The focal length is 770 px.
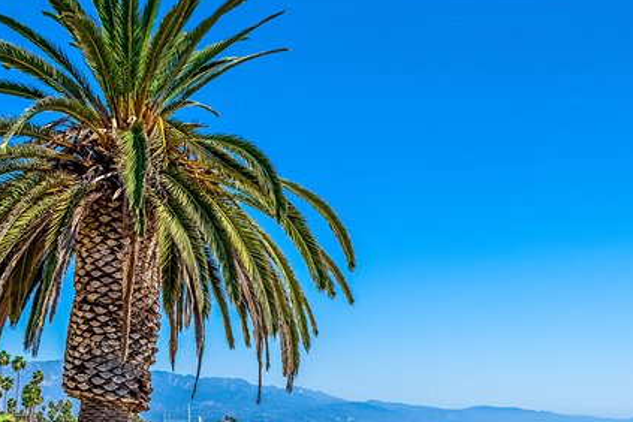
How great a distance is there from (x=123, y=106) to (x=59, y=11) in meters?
1.55

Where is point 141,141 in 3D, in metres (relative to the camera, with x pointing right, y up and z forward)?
(-2.19, 0.86, 9.76)

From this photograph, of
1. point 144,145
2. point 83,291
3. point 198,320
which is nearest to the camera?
point 144,145

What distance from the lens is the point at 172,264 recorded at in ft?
45.9

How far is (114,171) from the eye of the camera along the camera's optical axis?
11369mm

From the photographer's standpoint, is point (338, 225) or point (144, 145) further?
point (338, 225)

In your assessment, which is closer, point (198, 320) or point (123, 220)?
point (123, 220)

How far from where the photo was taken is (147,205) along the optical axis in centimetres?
1130

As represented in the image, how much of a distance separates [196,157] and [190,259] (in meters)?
2.54

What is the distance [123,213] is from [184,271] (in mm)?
2860

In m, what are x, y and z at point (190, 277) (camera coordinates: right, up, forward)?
(-2.23, -1.19, 13.71)

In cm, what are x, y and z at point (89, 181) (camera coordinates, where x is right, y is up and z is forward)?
(-325, 41, 1114)

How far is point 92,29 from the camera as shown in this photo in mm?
10562

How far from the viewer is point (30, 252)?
12510 mm

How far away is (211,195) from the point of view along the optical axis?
12.3 m

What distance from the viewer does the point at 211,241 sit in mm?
10738

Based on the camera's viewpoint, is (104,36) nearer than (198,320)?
Yes

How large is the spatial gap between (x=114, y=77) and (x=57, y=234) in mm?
2568

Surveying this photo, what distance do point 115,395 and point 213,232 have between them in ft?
9.31

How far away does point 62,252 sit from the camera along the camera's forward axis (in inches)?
443

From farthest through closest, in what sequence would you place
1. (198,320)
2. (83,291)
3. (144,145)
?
1. (198,320)
2. (83,291)
3. (144,145)

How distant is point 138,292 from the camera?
1160cm

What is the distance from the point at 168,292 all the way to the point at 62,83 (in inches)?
178
